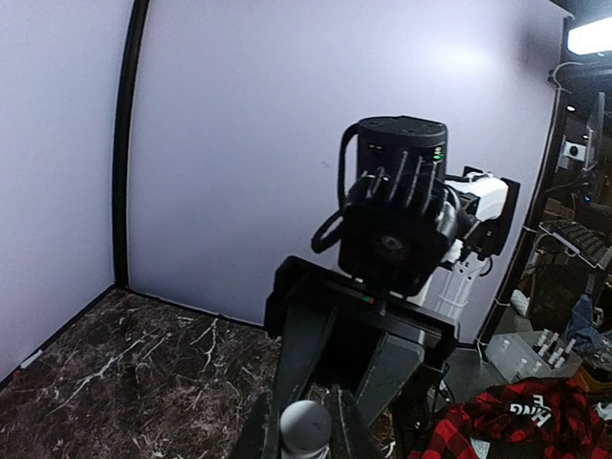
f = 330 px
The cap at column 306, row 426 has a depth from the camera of 7.9 centimeters.
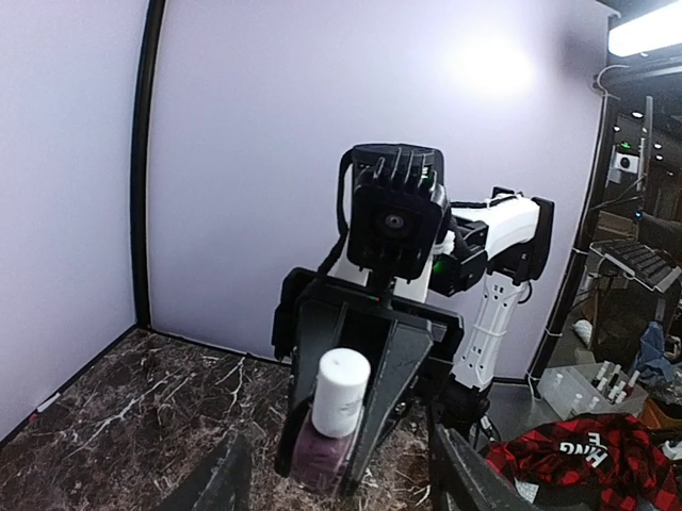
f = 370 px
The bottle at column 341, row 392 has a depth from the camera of 10.8 centimeters.
